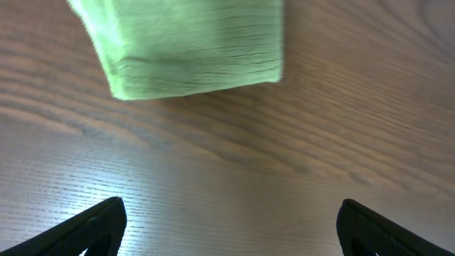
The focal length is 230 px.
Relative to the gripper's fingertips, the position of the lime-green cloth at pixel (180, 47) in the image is higher.
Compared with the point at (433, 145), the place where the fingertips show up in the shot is lower.
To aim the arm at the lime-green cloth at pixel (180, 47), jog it 0.039 meters to the left and 0.048 meters up.
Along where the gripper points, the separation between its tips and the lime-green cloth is 0.130 meters.
